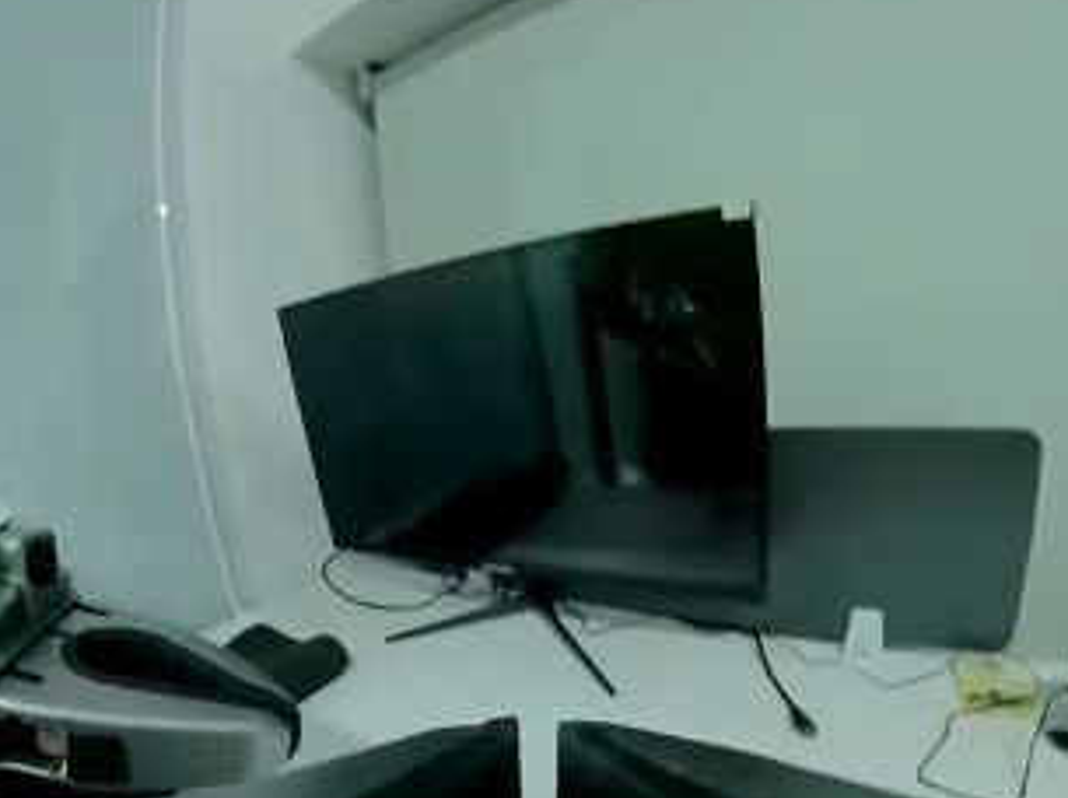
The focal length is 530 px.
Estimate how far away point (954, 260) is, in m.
0.57
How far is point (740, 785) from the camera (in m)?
0.07
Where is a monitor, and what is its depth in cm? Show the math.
Location: (551, 411)
Endpoints: (517, 251), (537, 583)
Size in pixels = sqrt((537 - 517)^2 + (583 - 251)^2) = 333 px
Actual size: about 37.8 cm
Depth = focal length * actual size / size in pixels = 530 * 37.8 / 333 = 60.2 cm
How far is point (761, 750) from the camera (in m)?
0.43
